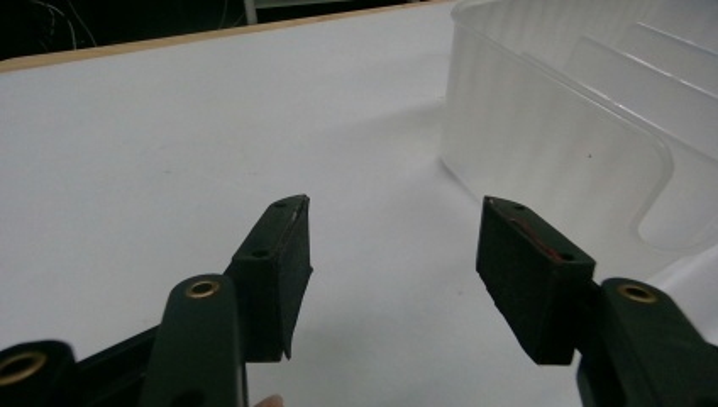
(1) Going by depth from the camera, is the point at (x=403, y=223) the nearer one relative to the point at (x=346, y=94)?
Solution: Yep.
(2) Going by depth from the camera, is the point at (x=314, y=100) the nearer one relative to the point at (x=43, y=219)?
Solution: Nope.
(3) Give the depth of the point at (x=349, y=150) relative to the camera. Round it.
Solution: Around 24 cm.
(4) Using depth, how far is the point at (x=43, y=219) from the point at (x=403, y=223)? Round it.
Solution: Around 19 cm.
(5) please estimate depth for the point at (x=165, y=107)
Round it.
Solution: Around 27 cm.
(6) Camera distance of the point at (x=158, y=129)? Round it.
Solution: Around 25 cm.
